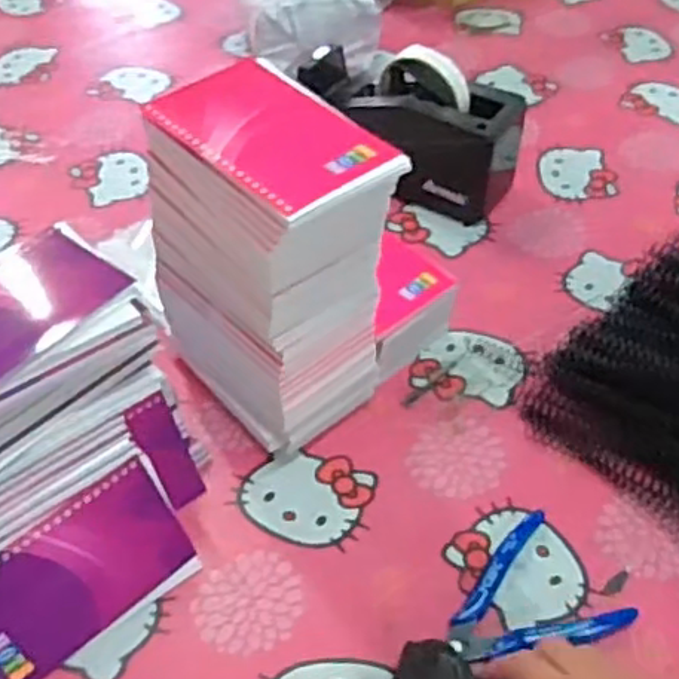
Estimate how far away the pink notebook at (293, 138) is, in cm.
46.8
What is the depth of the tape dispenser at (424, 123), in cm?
76.2
